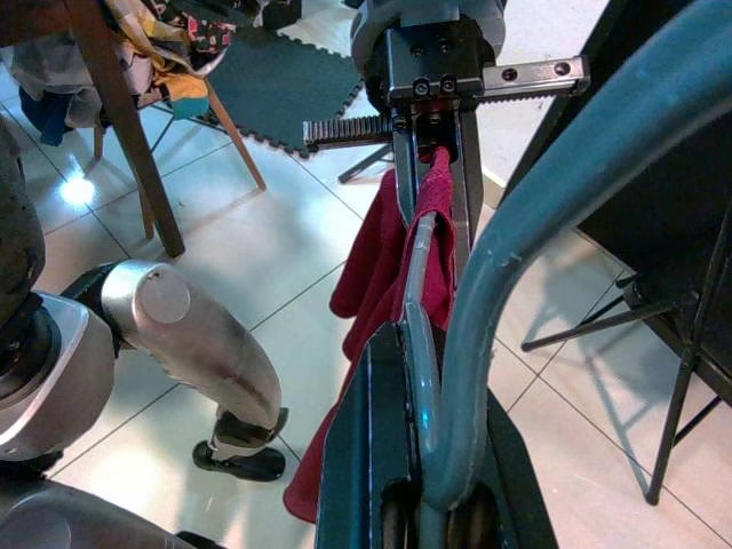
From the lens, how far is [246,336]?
53.9cm

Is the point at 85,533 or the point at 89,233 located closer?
the point at 85,533

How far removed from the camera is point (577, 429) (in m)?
0.98

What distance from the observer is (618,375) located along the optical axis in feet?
3.44

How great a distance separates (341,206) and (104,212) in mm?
631

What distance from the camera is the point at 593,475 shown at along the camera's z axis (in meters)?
0.94

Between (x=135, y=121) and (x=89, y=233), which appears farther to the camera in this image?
(x=89, y=233)

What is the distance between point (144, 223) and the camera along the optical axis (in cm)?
117.2

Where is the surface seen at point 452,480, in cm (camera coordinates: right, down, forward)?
(1.2, 2.9, 6.2)

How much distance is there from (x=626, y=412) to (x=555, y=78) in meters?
1.05

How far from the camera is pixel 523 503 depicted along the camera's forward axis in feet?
0.21

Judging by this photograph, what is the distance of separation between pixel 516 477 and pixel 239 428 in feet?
2.06

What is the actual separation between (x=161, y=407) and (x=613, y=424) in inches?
37.69

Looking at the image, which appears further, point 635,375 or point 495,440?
point 635,375

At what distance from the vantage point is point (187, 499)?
86.2 centimetres

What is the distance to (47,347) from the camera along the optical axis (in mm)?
334

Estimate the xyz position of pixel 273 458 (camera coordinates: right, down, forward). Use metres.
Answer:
(-0.167, 0.360, 0.878)

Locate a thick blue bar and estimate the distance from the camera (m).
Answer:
(595, 148), 0.050 m
